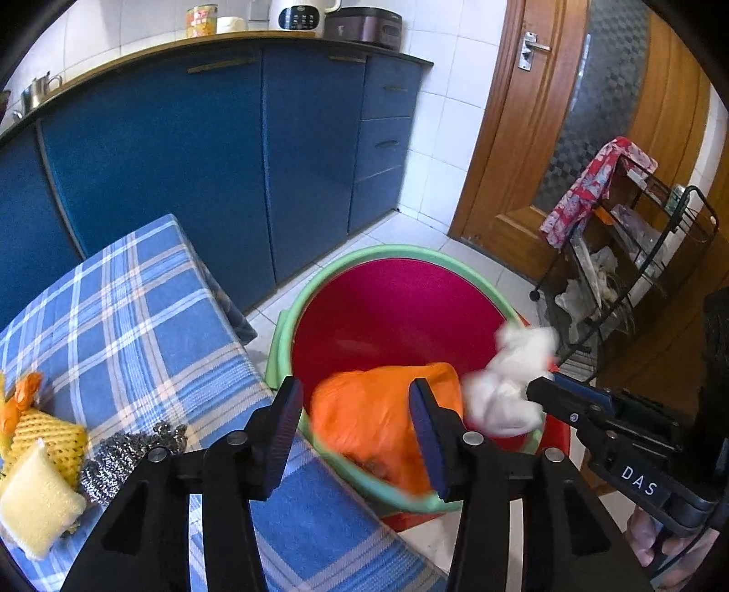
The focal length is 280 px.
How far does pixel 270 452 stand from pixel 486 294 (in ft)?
0.902

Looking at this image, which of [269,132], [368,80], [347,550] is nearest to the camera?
[347,550]

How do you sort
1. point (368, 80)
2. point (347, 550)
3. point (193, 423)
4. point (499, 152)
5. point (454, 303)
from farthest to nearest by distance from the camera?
point (499, 152) > point (368, 80) > point (454, 303) > point (193, 423) > point (347, 550)

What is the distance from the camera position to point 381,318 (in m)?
0.347

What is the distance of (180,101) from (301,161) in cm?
39.6

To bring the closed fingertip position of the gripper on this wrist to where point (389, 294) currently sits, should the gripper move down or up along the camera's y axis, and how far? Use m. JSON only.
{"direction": "up", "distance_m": 0.054}

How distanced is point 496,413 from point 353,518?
0.348 feet

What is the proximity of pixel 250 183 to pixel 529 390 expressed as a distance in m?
0.676

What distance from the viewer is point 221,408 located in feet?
0.502

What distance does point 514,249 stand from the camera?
1100 millimetres

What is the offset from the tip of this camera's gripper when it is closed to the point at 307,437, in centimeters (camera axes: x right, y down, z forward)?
(-3.0, 4.1, 2.4)

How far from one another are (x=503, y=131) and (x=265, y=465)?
120.3 cm

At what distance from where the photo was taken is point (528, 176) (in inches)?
34.30

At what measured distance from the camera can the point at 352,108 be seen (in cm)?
69.5

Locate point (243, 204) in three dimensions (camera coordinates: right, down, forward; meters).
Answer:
(-0.281, -0.260, 0.609)

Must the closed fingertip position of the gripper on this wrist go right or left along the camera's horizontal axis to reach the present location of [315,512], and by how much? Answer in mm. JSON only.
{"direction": "left", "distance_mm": 23}

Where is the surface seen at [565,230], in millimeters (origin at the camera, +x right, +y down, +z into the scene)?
(765, -301, 803)

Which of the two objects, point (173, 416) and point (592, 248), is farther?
point (592, 248)

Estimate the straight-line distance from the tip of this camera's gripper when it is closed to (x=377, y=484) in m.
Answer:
0.067

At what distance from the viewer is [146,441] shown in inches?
4.33

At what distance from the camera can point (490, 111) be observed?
786 mm

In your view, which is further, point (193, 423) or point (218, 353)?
point (218, 353)

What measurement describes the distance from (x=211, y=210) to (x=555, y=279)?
1.279 m

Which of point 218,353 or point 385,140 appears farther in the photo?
point 385,140

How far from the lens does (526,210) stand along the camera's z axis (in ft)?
3.154

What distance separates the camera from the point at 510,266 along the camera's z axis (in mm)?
1158

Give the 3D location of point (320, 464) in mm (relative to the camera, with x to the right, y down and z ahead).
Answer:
(-21, 86, 140)
